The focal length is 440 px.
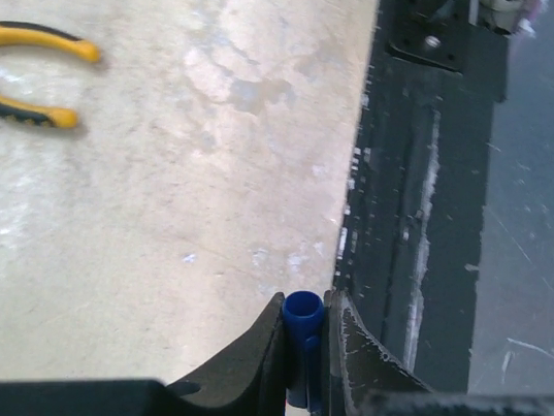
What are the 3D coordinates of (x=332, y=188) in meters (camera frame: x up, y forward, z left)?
(0.014, 0.321, -0.041)

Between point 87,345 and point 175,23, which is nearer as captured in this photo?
point 87,345

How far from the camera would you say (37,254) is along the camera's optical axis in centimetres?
28.2

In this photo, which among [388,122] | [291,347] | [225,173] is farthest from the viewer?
[388,122]

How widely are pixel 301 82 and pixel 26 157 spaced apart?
18.7 cm

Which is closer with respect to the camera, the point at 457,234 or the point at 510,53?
the point at 457,234

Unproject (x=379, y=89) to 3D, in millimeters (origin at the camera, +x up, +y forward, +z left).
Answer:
(93, 343, -80)

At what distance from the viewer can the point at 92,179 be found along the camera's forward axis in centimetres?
29.7

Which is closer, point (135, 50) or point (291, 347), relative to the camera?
point (291, 347)

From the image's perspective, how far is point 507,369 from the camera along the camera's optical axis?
304 mm

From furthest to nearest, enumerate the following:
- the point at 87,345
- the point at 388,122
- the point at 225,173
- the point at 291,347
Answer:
the point at 388,122 → the point at 225,173 → the point at 87,345 → the point at 291,347

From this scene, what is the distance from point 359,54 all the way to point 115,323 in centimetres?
26.1

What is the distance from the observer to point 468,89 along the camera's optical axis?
1.155ft

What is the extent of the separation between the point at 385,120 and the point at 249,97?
0.104 metres

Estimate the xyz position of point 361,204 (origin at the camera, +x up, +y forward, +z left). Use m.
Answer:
(0.002, 0.319, -0.062)

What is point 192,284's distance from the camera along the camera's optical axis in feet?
0.957

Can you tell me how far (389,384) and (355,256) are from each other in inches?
9.45

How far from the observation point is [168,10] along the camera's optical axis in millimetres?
331

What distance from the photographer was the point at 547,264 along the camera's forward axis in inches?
12.92

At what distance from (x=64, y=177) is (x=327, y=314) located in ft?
0.769

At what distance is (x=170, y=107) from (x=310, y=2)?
0.140 meters

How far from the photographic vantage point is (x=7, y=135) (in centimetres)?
29.5

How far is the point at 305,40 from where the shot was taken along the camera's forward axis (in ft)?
1.130
